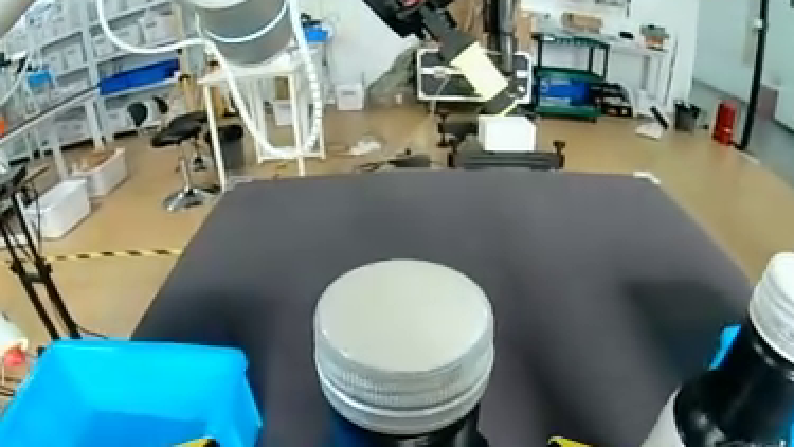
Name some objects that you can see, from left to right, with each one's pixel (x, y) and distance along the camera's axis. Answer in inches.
white storage bin: [64, 206], 84.0 in
white storage bin: [70, 130], 145.9 in
white storage bin: [100, 179], 98.9 in
blue plastic bin: [155, 73], 134.5 in
black stool: [185, 132], 85.3 in
white storage bin: [348, 96], 147.4 in
red fire extinguisher: [725, 126], 128.1 in

